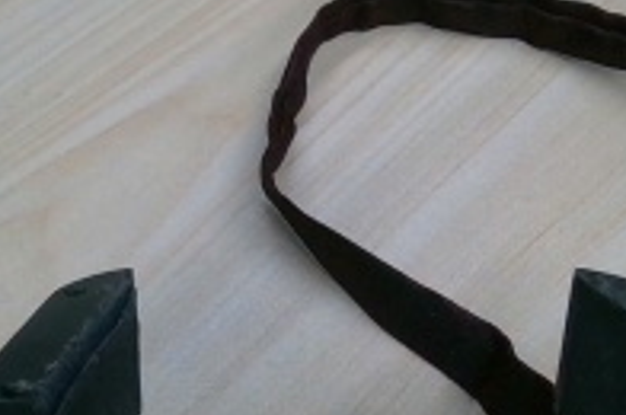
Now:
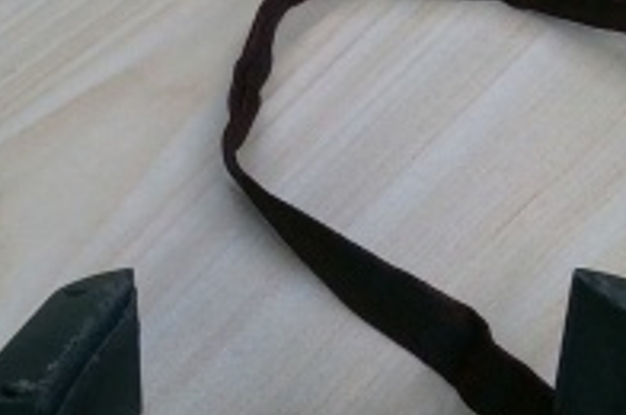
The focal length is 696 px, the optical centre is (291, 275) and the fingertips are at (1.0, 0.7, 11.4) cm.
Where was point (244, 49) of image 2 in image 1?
[282, 79]
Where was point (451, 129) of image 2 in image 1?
[475, 159]
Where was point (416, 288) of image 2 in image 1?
[443, 307]
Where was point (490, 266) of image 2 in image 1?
[511, 288]
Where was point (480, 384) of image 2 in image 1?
[503, 398]
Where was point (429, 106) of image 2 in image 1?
[454, 137]
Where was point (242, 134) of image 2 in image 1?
[279, 158]
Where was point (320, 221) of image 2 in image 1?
[352, 241]
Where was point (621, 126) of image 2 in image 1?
out of view
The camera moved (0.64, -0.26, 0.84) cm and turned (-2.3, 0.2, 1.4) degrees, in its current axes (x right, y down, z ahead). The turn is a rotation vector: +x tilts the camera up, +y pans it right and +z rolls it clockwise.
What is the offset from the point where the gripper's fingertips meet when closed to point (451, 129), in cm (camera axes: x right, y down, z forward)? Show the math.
Same point in image 1: (475, 159)
Lens distortion: small
With the camera's turn undone = (475, 159) rotated by (2.3, -0.2, -1.4) degrees = (471, 126)
Shift in x = 471 - 451 = 20 px
Pixels from centre = 471 - 291 = 180 px
Depth = (focal length × move right - pixels from centre × move ahead) / shift = (696 × 0.64 - 180 × 0.84) / 20 = (445.44 - 151.2) / 20 = 294.24 / 20 = 14.7 cm
Right of the camera = (x - centre x) × depth / focal length = (451 - 291) × 14.7 / 696 = 3.4 cm
Down from the camera = (y - centre y) × depth / focal length = (129 - 275) × 14.7 / 696 = -3.1 cm
Offset = (right, down, depth) - fingertips = (3.4, -3.1, 14.7) - (1.0, 0.7, 11.4) = (2.4, -3.8, 3.3) cm
Would the fingertips close on that exact spot? no
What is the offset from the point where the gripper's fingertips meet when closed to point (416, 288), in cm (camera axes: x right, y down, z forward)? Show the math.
Same point in image 1: (443, 307)
Lens distortion: small
With the camera's turn undone = (443, 307) rotated by (2.3, -0.2, -1.4) degrees = (441, 275)
Shift in x = 441 - 416 = 25 px
Pixels from centre = 441 - 291 = 150 px
Depth = (focal length × move right - pixels from centre × move ahead) / shift = (696 × 0.64 - 150 × 0.84) / 25 = (445.44 - 126) / 25 = 319.44 / 25 = 12.8 cm
Right of the camera = (x - centre x) × depth / focal length = (416 - 291) × 12.8 / 696 = 2.3 cm
Down from the camera = (y - centre y) × depth / focal length = (288 - 275) × 12.8 / 696 = 0.2 cm
Offset = (right, down, depth) - fingertips = (2.3, 0.2, 12.8) - (1.0, 0.7, 11.4) = (1.3, -0.5, 1.4) cm
Would the fingertips close on that exact spot? no
